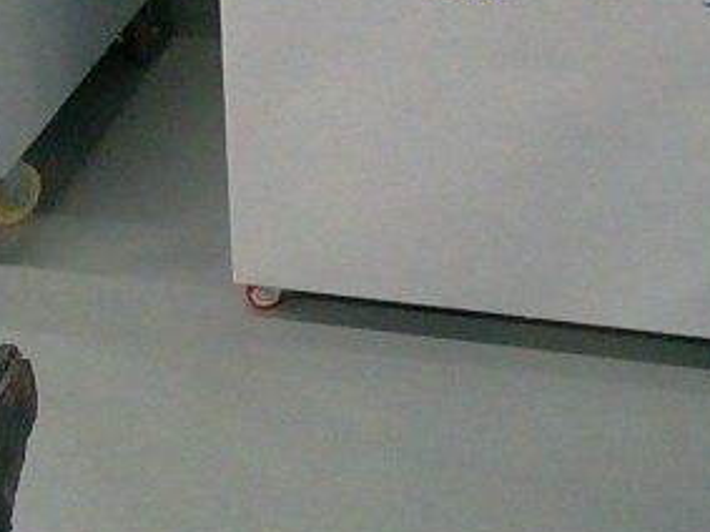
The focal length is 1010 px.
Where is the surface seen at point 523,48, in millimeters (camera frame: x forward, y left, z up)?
(696, -118, 153)

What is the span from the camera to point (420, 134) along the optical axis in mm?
750

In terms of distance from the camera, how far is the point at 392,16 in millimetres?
696

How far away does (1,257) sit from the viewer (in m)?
0.950

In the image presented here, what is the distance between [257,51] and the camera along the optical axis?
2.395ft

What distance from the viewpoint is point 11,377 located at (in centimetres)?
9.5

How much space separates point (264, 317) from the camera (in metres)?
0.888

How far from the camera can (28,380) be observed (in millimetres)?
102

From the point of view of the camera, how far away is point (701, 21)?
0.663m

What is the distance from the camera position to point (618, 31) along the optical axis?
2.220 ft
